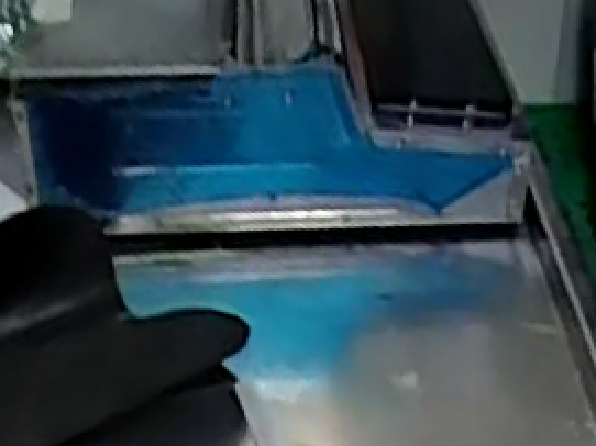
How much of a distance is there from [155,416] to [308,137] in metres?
0.273

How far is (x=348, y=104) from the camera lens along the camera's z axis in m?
1.017

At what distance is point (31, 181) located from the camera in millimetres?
1037

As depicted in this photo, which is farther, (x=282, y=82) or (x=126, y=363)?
(x=282, y=82)

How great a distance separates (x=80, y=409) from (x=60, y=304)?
0.112 meters

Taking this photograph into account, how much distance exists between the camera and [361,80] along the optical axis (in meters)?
1.040

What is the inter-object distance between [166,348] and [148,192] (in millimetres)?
192

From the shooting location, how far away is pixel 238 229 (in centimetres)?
107.3

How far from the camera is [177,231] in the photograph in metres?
1.059

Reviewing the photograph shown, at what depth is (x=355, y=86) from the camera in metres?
1.015

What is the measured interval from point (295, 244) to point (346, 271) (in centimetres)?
5.1

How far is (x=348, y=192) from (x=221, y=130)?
12.6cm

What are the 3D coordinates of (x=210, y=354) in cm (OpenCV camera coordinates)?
(-6.3, 9.5, 91.1)

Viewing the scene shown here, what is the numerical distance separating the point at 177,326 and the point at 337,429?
0.210 meters

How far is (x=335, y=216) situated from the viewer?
3.589 feet

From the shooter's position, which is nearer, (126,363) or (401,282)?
(126,363)

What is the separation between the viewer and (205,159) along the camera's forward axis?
1.039 metres

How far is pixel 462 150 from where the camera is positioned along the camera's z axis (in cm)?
110.1

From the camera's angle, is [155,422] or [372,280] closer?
[155,422]

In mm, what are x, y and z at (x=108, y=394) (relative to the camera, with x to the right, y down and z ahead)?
(-133, 120, 884)

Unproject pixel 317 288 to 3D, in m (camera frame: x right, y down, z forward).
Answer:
(0.016, 0.055, 1.059)
